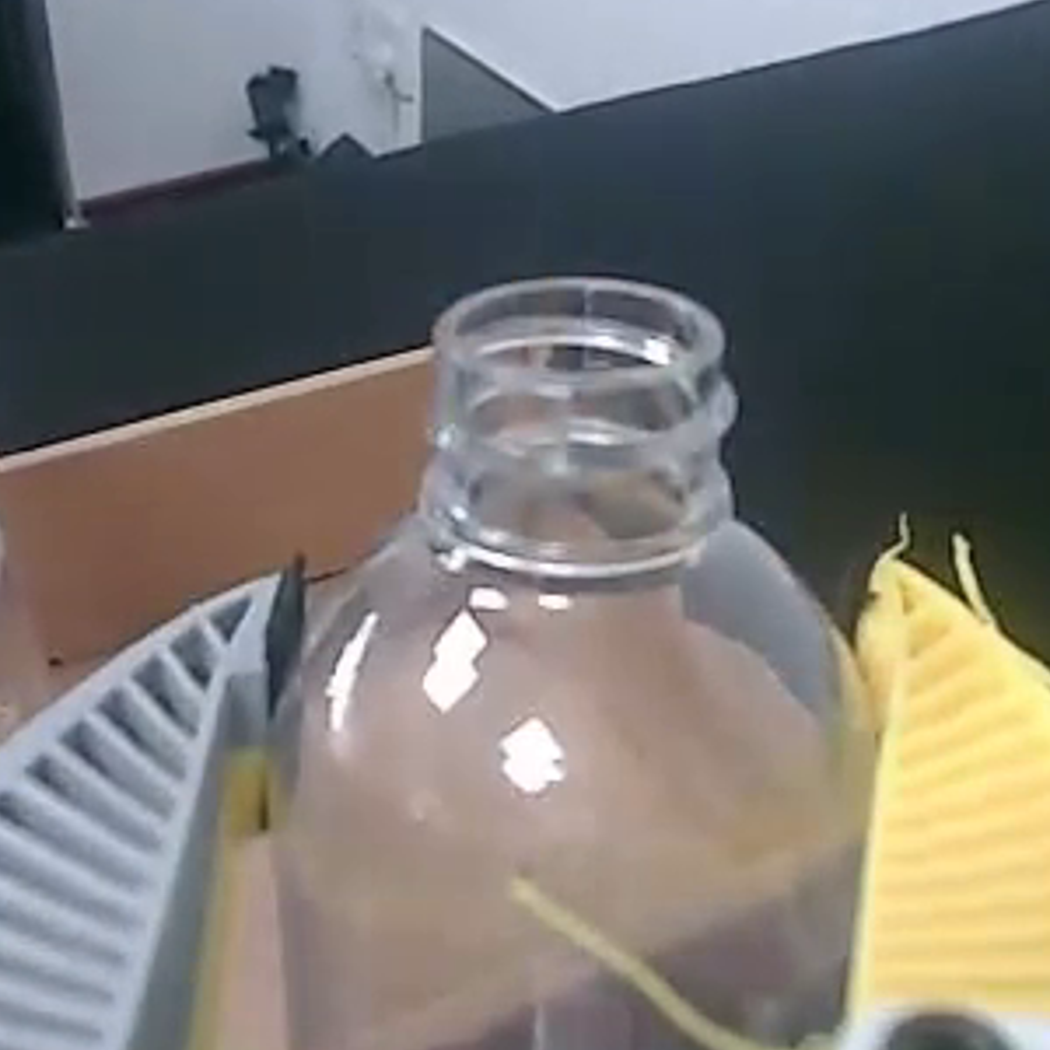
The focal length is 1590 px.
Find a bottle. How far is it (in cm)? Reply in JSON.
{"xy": [575, 775], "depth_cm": 10.3}
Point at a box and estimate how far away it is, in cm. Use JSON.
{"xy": [131, 523], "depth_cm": 33.8}
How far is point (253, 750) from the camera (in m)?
0.11
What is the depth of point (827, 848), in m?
0.11
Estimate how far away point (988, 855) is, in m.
0.10
